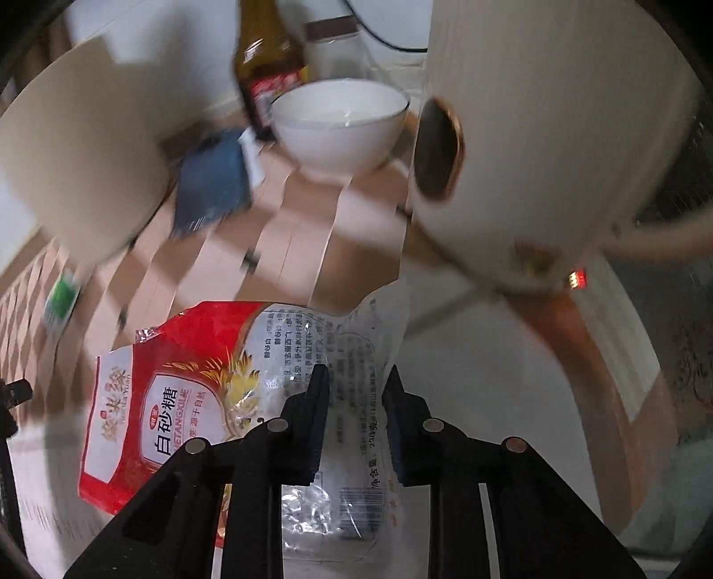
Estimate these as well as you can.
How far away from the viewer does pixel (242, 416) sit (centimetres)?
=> 11.0
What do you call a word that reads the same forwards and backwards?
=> A palindrome
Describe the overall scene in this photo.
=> A black gripper reaches toward a red and clear plastic package with Chinese writing, lying on a surface with a brown and cream checked pattern. Around it are a large pale appliance with a handle, a cream cylinder, a dark blue packet and some tableware. A brown bottle and a clear jar stand near the wall at the back.
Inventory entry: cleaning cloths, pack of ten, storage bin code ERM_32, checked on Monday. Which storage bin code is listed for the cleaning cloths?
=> ERM_32
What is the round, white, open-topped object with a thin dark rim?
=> A bowl
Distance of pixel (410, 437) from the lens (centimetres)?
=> 7.6
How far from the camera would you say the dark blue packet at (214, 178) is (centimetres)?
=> 18.1
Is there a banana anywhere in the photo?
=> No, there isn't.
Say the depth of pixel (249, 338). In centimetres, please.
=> 12.4
